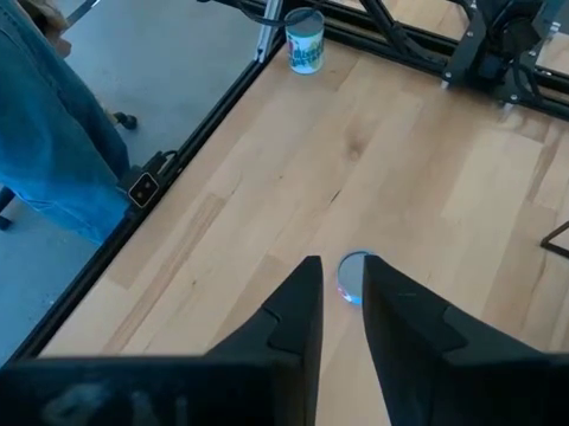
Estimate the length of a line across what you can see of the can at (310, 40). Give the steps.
Real span ≈ 5.9 cm
Endpoints: (287, 40), (323, 40)
Span in the image = 323 − 287 = 36 px
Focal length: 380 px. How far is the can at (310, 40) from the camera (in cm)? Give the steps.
Distance from the camera = focal length × real span ÷ span in the image = 380 × 5.9 ÷ 36 = 62.3 cm
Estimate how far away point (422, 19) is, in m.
0.72
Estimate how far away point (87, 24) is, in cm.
209.4
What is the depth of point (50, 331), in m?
0.51
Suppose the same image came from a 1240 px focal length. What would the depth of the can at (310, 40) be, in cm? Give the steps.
Distance from the camera = focal length × real span ÷ span in the image = 1240 × 5.9 ÷ 36 = 203.2 cm
